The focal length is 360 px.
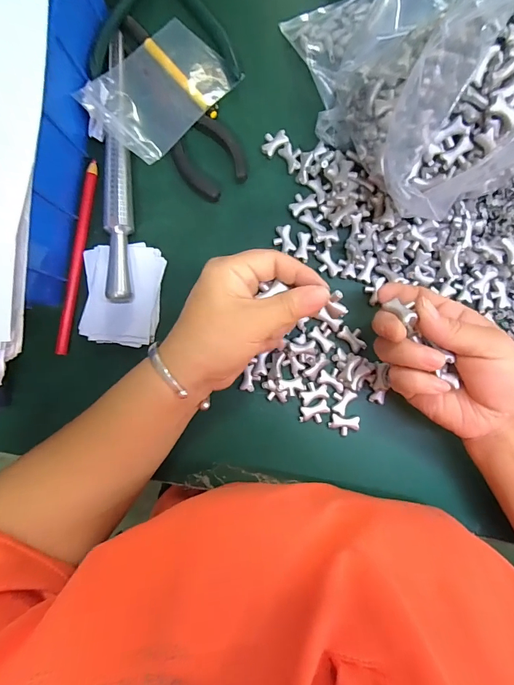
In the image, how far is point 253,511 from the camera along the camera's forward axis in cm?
21.8

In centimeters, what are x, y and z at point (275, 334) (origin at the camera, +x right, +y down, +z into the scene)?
(1.2, -0.5, 24.0)

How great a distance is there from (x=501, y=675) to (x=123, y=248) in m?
0.339

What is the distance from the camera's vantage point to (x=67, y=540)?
0.219 m

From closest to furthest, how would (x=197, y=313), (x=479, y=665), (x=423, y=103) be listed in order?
(x=479, y=665), (x=197, y=313), (x=423, y=103)

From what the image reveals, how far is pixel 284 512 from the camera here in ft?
0.718

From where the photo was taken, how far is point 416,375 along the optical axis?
23.7cm

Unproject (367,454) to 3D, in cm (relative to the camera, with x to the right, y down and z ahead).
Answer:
(9.3, 9.5, 30.5)

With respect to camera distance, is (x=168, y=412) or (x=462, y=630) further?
(x=168, y=412)

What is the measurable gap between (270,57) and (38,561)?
1.373 ft

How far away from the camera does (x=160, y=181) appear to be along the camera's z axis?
31.4 centimetres

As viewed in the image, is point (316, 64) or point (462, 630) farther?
point (316, 64)

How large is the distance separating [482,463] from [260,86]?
358 mm

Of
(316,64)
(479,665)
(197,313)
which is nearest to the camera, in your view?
(479,665)

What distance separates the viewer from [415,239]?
0.961 ft

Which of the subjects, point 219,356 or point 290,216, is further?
point 290,216

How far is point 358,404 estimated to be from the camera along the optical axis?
1.006ft

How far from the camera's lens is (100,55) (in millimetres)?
304

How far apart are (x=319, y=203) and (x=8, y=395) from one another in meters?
0.317

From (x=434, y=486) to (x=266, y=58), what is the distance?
399 millimetres

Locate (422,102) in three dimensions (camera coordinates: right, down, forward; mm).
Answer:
(117, -169, 254)

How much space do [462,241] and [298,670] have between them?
0.979 feet

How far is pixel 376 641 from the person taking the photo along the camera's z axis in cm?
15.5
